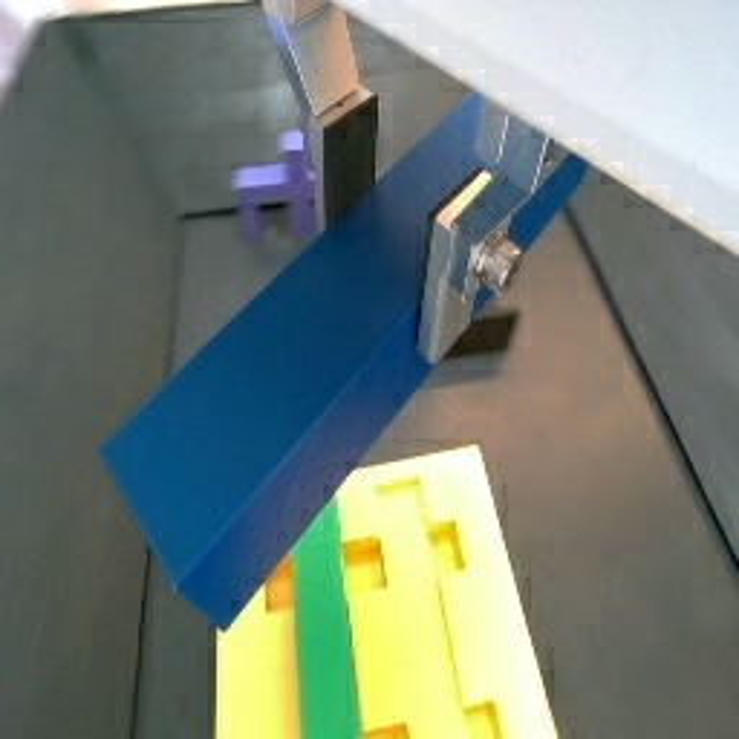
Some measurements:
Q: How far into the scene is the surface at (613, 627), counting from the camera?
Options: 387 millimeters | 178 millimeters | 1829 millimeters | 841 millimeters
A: 387 millimeters
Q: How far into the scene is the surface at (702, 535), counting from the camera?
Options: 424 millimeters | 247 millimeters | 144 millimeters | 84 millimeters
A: 424 millimeters
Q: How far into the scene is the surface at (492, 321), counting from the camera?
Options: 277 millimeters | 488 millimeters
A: 488 millimeters
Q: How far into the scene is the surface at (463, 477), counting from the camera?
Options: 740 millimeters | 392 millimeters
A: 392 millimeters
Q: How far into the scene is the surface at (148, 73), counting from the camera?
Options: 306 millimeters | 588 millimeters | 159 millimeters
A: 588 millimeters
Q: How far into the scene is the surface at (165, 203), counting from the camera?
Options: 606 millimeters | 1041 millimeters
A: 606 millimeters
